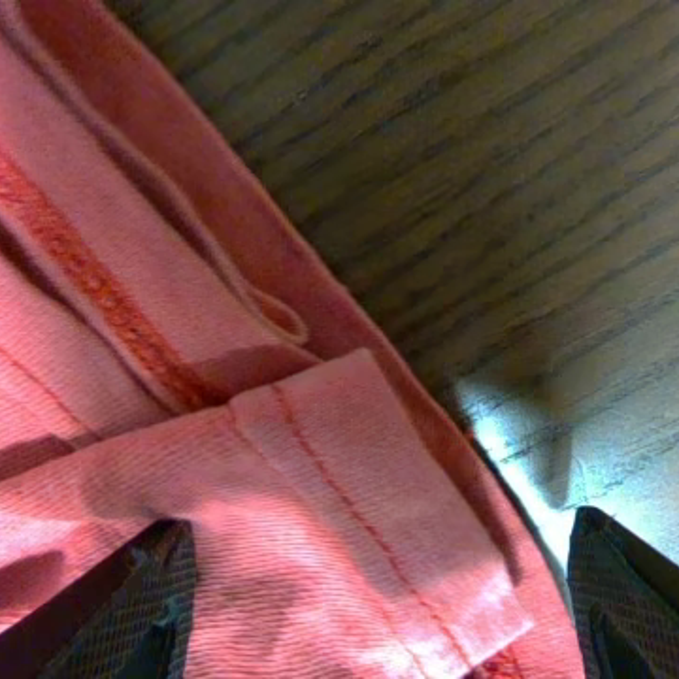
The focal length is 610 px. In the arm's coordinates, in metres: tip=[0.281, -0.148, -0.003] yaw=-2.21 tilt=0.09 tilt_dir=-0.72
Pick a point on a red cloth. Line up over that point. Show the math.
Red cloth: pixel (87, 359)
Where the gripper would land: (376, 561)
Offset right in the image ≈ -0.041 m
Offset up in the image ≈ 0.032 m
Image right, in the arm's axes = (cos(yaw), sin(yaw)) = (cos(-2.21), sin(-2.21)) = (-0.597, -0.803)
Image up, in the arm's axes = (-sin(yaw), cos(yaw)) = (0.803, -0.597)
Move = offset right × image right + offset up × image up = -0.041 × (-0.597, -0.803) + 0.032 × (0.803, -0.597) = (0.050, 0.014) m
New position = tip + move = (0.281, -0.148) + (0.050, 0.014) = (0.331, -0.134) m
Distance to move = √(0.050² + 0.014²) = 0.052 m
Lined up to begin with (within 0.02 m)? 0.052 ≥ 0.02, so no
